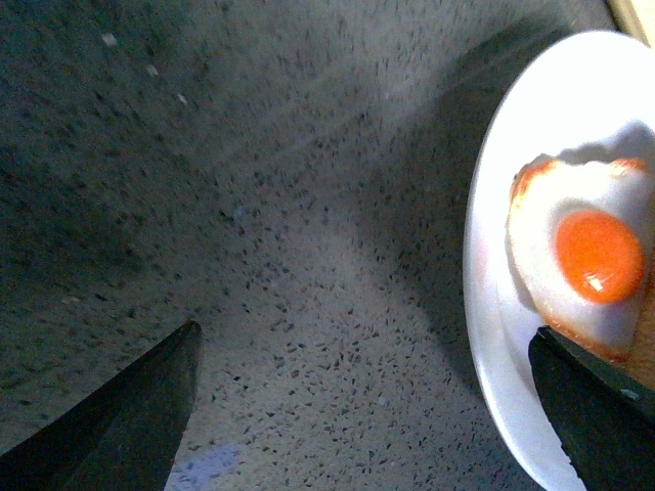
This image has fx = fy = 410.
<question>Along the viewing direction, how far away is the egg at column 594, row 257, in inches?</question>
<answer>Maybe 6.7 in.</answer>
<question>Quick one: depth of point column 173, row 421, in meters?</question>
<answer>The depth is 0.087 m.</answer>
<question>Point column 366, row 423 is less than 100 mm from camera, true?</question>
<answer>No.</answer>
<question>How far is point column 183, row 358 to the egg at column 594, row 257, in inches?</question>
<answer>I get 6.6 in.</answer>
